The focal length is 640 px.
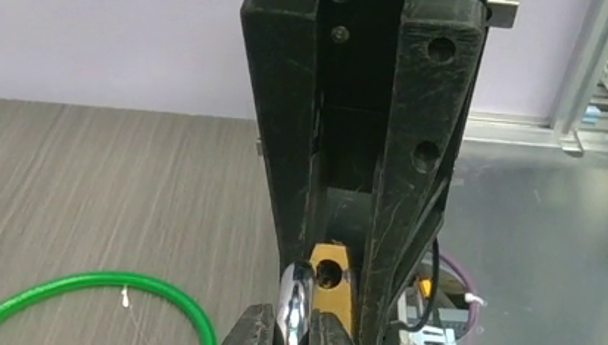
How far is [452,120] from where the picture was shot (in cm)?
18.5

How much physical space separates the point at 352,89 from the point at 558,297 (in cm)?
44.1

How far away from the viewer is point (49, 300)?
1.724ft

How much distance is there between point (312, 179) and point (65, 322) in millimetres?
385

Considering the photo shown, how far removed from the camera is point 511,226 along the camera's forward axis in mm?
635

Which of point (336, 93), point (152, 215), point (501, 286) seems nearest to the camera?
point (336, 93)

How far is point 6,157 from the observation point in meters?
0.675

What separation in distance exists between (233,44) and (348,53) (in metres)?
0.558

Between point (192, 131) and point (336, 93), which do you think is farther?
point (192, 131)

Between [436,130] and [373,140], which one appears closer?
[436,130]

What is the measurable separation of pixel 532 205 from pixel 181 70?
42.0cm

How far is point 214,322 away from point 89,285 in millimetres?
115

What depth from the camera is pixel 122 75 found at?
76.7 centimetres

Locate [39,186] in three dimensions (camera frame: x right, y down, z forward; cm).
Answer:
(-26.7, 1.5, 64.1)

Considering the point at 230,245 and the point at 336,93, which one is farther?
the point at 230,245

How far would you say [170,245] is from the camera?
1.928ft

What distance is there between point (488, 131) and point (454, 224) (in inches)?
6.95

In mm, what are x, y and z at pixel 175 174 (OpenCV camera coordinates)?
(-134, 3, 670)

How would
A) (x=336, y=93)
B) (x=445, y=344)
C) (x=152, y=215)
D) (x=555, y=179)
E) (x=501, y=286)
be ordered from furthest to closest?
(x=555, y=179), (x=152, y=215), (x=501, y=286), (x=445, y=344), (x=336, y=93)

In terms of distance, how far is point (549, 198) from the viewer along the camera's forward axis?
67.5 cm

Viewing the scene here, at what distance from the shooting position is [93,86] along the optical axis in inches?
30.53

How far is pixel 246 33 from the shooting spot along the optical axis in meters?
0.185

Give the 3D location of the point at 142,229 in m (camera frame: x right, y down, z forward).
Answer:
(-0.154, 0.055, 0.602)
